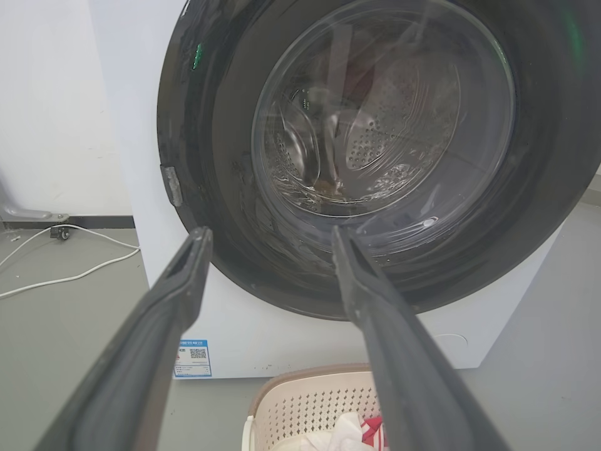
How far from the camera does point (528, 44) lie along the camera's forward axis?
0.30 metres

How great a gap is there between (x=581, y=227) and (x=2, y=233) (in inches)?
84.76

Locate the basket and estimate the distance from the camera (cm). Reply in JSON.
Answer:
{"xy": [312, 401], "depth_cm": 51.4}

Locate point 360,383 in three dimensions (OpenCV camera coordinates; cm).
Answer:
(9.8, 25.8, 51.6)

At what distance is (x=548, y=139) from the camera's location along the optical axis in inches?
13.97

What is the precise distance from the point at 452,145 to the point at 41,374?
87.8 centimetres

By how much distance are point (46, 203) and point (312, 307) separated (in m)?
1.06

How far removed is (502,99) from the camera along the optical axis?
1.156 feet

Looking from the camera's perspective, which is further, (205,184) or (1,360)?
(1,360)

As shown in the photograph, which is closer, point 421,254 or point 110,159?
point 421,254

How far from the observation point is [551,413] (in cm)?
61.4

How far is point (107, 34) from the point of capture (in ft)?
0.90

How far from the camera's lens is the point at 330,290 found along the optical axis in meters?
0.45

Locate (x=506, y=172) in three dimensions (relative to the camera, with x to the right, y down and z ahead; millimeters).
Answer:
(251, -65, 387)

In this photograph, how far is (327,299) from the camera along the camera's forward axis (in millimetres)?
453

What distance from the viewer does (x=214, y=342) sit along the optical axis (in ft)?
1.74

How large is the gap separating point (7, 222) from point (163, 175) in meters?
1.10

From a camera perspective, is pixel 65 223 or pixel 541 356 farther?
pixel 65 223
